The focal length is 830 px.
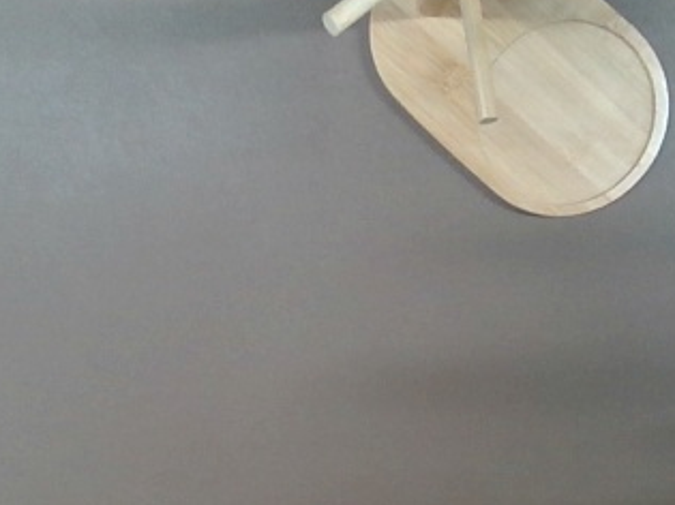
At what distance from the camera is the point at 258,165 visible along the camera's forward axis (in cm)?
58.6

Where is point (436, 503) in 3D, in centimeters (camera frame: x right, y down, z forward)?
(7.4, 19.1, 61.6)

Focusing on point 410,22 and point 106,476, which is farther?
point 106,476

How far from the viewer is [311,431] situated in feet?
1.994

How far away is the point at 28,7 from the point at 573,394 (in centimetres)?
46.7

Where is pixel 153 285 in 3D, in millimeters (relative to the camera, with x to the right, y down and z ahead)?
(-133, 25, 593)

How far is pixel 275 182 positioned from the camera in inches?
23.12

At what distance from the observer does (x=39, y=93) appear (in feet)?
1.892

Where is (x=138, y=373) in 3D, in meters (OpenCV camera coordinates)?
(-0.147, 0.089, 0.600)

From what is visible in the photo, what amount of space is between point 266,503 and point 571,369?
9.72 inches

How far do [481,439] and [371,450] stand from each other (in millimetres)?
81

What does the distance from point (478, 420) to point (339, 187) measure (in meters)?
0.199

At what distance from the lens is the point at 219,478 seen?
2.001 feet

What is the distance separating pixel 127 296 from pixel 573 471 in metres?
0.354

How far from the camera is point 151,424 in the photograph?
1.983ft

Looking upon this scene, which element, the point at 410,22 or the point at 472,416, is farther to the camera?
the point at 472,416

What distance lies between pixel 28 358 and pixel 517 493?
37.8 cm

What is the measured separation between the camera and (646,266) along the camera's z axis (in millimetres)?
599

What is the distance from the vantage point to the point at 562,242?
596mm

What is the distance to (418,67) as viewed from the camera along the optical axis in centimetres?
57.2
